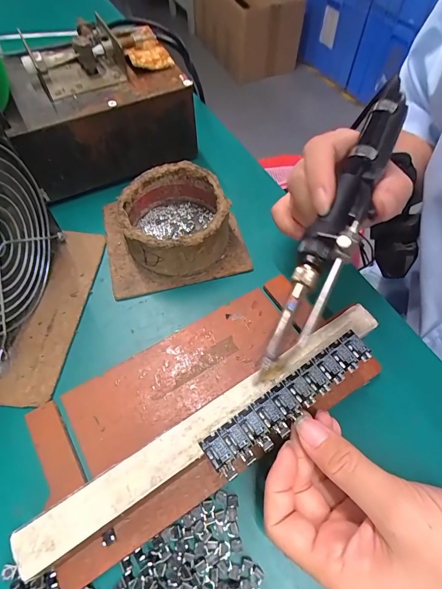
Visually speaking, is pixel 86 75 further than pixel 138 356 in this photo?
Yes

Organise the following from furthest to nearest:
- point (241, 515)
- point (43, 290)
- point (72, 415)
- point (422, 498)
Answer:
point (43, 290)
point (72, 415)
point (241, 515)
point (422, 498)

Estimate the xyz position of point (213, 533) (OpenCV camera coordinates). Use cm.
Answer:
(-0.4, 13.0, 17.7)

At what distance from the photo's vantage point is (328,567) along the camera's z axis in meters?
0.138

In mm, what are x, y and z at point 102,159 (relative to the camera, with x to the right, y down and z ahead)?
(-101, -114, 300)

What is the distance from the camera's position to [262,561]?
17.4 cm

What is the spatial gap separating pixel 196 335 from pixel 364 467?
132mm

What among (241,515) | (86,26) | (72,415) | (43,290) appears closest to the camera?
(241,515)

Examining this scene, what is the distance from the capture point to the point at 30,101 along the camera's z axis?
0.899 feet

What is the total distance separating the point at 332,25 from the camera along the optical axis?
176.3 cm

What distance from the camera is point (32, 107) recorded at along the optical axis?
0.877ft

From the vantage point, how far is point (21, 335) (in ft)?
0.797

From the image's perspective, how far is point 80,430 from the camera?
206mm

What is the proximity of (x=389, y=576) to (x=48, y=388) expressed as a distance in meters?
0.211

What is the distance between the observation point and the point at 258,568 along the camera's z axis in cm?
16.9

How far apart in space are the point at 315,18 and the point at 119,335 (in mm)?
2224

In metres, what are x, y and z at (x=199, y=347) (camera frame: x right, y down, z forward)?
(-0.015, 0.038, 0.233)

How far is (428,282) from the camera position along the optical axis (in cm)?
25.6

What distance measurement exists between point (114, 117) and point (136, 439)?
0.790ft

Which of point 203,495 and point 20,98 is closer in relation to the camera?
point 203,495

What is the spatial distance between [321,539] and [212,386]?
3.99 inches

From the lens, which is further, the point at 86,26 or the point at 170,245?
the point at 86,26

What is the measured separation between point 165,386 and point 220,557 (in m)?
0.098
